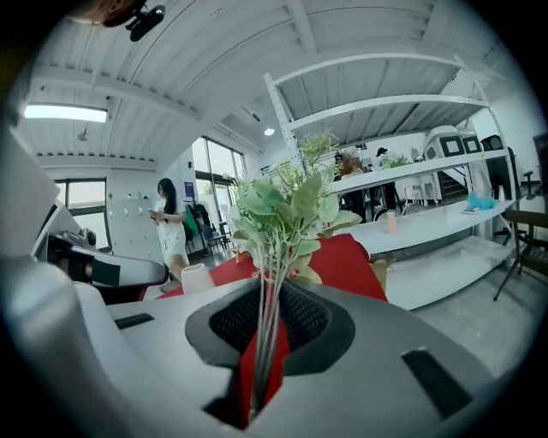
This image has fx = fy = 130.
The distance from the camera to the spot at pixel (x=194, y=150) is 372.7 centimeters.
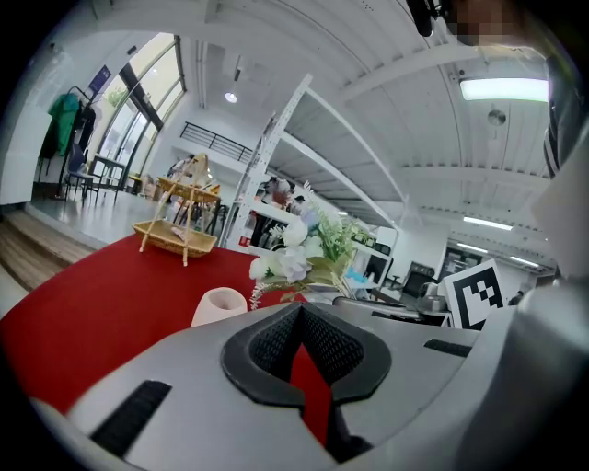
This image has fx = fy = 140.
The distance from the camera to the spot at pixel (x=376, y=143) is 182.6 centimeters.
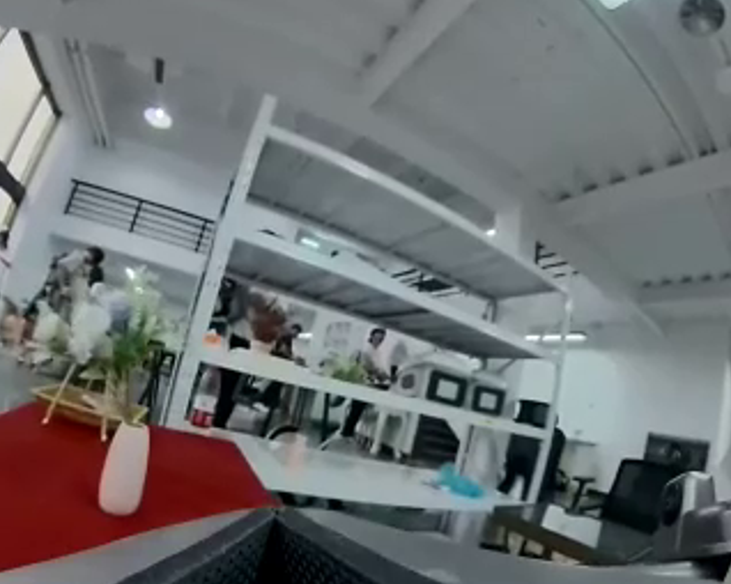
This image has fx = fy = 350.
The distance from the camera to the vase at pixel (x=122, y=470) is 32.7 centimeters.
